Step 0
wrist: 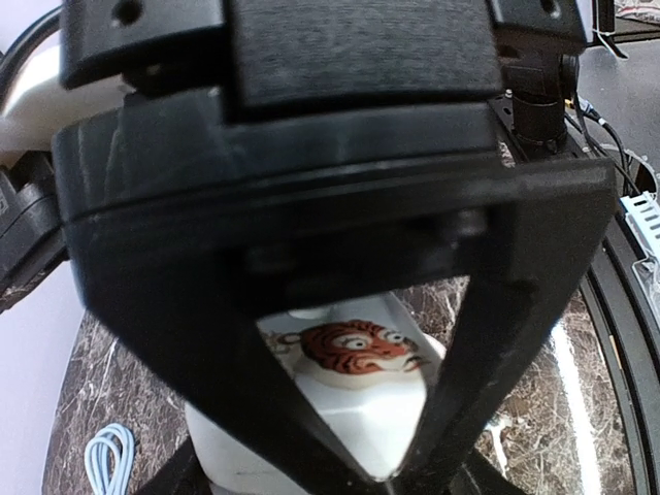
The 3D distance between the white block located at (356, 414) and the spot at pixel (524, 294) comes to 3 cm.
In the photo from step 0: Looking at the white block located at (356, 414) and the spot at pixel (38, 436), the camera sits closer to the white block located at (356, 414).
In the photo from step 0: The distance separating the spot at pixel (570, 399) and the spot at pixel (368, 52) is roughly 28 cm.
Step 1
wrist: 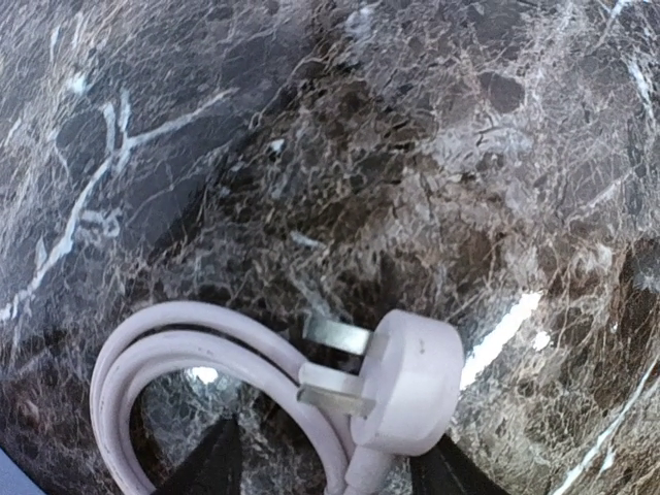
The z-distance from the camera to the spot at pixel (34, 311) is 12 cm.
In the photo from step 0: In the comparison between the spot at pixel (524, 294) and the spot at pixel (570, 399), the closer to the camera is the spot at pixel (524, 294).
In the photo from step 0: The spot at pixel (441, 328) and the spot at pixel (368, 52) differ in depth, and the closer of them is the spot at pixel (368, 52).
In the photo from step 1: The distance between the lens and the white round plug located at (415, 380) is 7 cm.
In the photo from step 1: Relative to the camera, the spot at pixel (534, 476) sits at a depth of 10 cm.
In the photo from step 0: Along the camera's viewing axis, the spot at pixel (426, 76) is 3 cm out.
